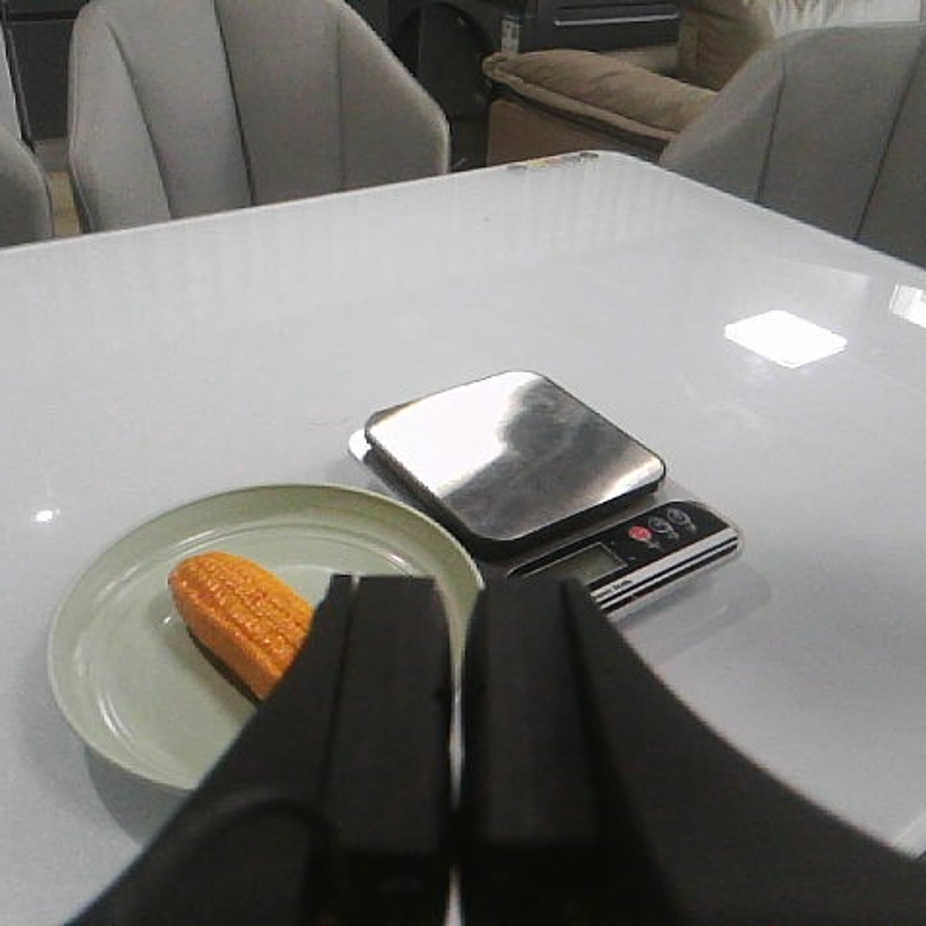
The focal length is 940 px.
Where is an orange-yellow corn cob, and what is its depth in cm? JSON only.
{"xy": [253, 622], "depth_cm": 40.9}
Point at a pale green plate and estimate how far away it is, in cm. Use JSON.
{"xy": [137, 689], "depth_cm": 41.8}
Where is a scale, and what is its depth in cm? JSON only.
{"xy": [544, 490], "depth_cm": 51.3}
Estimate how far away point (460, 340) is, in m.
0.738
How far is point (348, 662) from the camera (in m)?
0.093
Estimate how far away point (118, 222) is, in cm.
108.0
